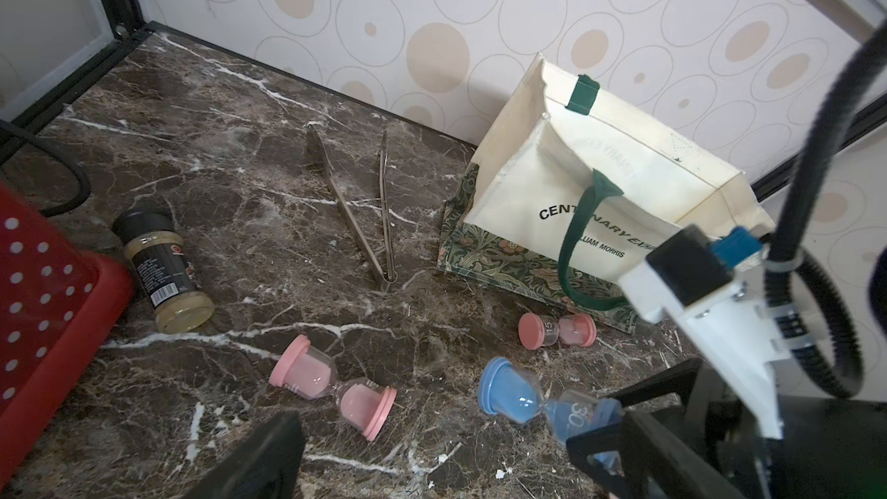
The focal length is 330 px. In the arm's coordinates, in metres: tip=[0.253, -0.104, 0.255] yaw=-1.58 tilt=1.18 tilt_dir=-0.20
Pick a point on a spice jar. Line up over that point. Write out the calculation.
Spice jar: pixel (144, 228)
Where the gripper would land: (334, 491)
Error right in the picture ~ -0.203 m
Error up in the picture ~ 0.169 m
Picture right, in the arm's axes = (cos(yaw), sin(yaw)) = (cos(-1.58), sin(-1.58)) = (-0.009, -1.000)
Picture up, in the arm's axes = (-sin(yaw), cos(yaw)) = (1.000, -0.009)
Move = error right * picture right + error up * picture up = -0.203 * (-0.009, -1.000) + 0.169 * (1.000, -0.009) = (0.171, 0.201) m
New position = tip + move = (0.253, -0.104) + (0.171, 0.201) = (0.424, 0.097) m
Distance to move = sqrt(0.171**2 + 0.201**2) = 0.264 m
Lined up already (within 0.02 m)? 0.264 >= 0.02, so no
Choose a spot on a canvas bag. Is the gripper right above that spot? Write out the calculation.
Canvas bag: pixel (572, 155)
Where the gripper would land: (334, 491)
Error right in the picture ~ 0.120 m
Error up in the picture ~ 0.212 m
Picture right, in the arm's axes = (cos(yaw), sin(yaw)) = (cos(-1.58), sin(-1.58)) = (-0.009, -1.000)
Picture up, in the arm's axes = (-sin(yaw), cos(yaw)) = (1.000, -0.009)
Move = error right * picture right + error up * picture up = 0.120 * (-0.009, -1.000) + 0.212 * (1.000, -0.009) = (0.211, -0.122) m
New position = tip + move = (0.253, -0.104) + (0.211, -0.122) = (0.464, -0.226) m
Distance to move = sqrt(0.211**2 + (-0.122)**2) = 0.244 m
Lined up (within 0.02 m)? 0.244 >= 0.02, so no
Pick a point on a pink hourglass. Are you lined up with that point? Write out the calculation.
Pink hourglass: pixel (304, 372)
Where the gripper would land: (334, 491)
Error right in the picture ~ -0.047 m
Error up in the picture ~ 0.077 m
Picture right, in the arm's axes = (cos(yaw), sin(yaw)) = (cos(-1.58), sin(-1.58)) = (-0.009, -1.000)
Picture up, in the arm's axes = (-sin(yaw), cos(yaw)) = (1.000, -0.009)
Move = error right * picture right + error up * picture up = -0.047 * (-0.009, -1.000) + 0.077 * (1.000, -0.009) = (0.077, 0.046) m
New position = tip + move = (0.253, -0.104) + (0.077, 0.046) = (0.330, -0.058) m
Distance to move = sqrt(0.077**2 + 0.046**2) = 0.090 m
Lined up (within 0.02 m)? 0.090 >= 0.02, so no
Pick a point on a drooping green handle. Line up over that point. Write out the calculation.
Drooping green handle: pixel (602, 190)
Where the gripper would land: (334, 491)
Error right in the picture ~ 0.152 m
Error up in the picture ~ 0.192 m
Picture right, in the arm's axes = (cos(yaw), sin(yaw)) = (cos(-1.58), sin(-1.58)) = (-0.009, -1.000)
Picture up, in the arm's axes = (-sin(yaw), cos(yaw)) = (1.000, -0.009)
Move = error right * picture right + error up * picture up = 0.152 * (-0.009, -1.000) + 0.192 * (1.000, -0.009) = (0.191, -0.154) m
New position = tip + move = (0.253, -0.104) + (0.191, -0.154) = (0.444, -0.258) m
Distance to move = sqrt(0.191**2 + (-0.154)**2) = 0.245 m
Lined up already (within 0.02 m)? 0.245 >= 0.02, so no
